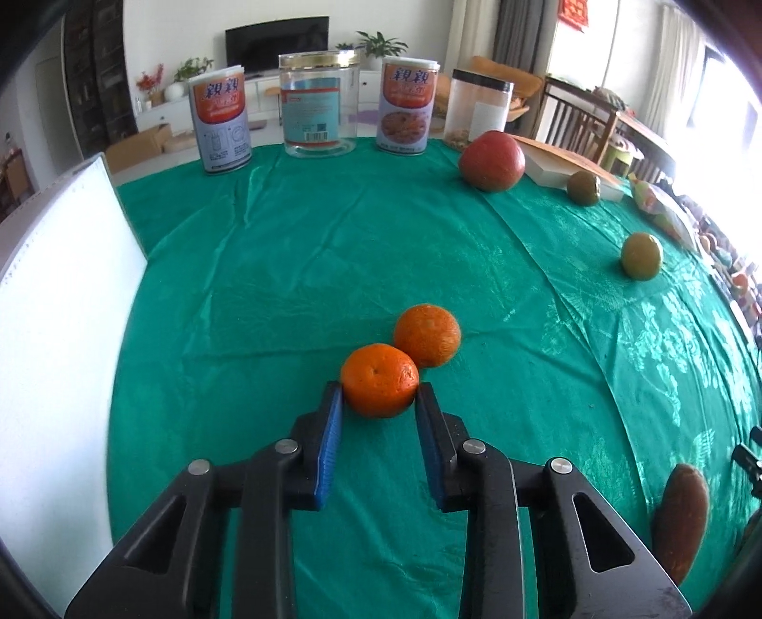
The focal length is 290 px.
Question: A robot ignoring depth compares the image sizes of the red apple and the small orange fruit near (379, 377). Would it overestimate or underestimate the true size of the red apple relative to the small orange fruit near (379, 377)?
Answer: Underestimate.

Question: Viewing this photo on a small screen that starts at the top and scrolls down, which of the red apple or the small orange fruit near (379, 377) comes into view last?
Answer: The small orange fruit.

